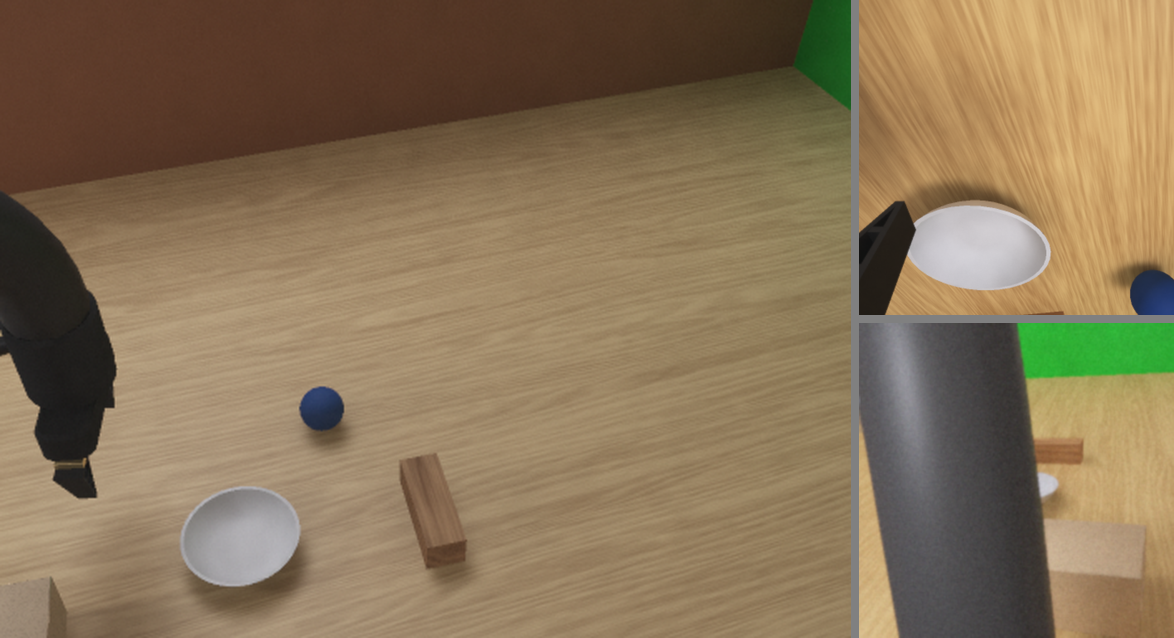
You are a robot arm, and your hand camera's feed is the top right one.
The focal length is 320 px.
Depth estimate for the bowl, please.
Answer:
Roughly 25.0 cm
Side of the ball with respect to the end effector: left or right?
Answer:
Right
Estimate the left/right move needed to align the gripper with the bowl.
Answer:
Left: 5.6 cm
How far back from the lens is the ball?
Answer:
Roughly 25.0 cm
